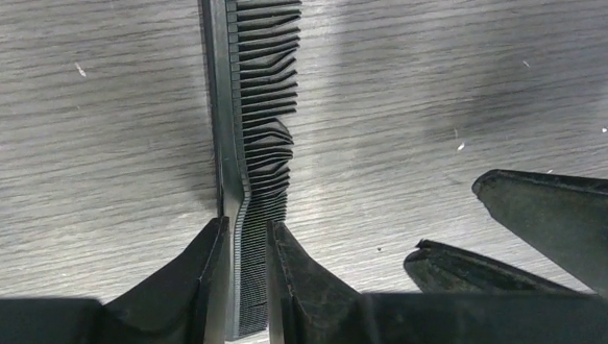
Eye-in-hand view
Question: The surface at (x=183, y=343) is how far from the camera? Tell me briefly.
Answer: 5.5 centimeters, roughly.

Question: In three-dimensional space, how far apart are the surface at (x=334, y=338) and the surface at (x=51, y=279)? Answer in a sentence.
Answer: My estimate is 14.0 centimeters.

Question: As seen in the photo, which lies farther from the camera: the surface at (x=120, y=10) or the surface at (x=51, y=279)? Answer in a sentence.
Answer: I'd go with the surface at (x=51, y=279).

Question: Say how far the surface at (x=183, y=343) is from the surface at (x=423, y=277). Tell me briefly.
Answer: Roughly 8.9 centimeters.

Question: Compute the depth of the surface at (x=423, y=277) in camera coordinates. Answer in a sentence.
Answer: I'd estimate 13.0 centimeters.

